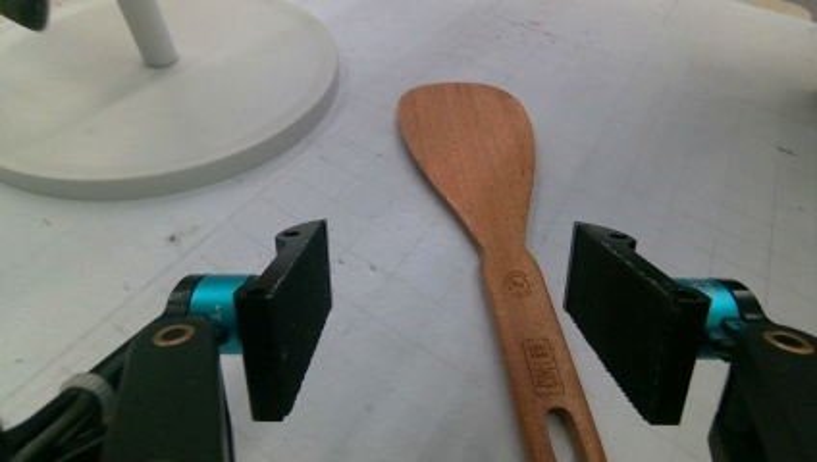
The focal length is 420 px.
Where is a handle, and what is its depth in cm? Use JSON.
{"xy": [546, 385], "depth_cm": 14.5}
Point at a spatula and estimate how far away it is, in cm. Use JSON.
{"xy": [467, 129], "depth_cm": 23.4}
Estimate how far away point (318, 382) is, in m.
0.149
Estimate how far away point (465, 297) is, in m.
0.175
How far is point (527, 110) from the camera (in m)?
0.263
